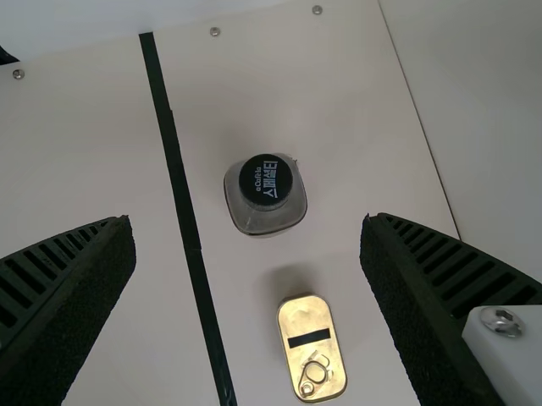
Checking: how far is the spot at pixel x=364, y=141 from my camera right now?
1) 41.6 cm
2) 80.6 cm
1
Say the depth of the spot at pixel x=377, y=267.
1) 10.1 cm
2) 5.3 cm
1
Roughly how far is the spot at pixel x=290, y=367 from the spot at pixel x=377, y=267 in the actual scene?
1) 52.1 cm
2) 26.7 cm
2
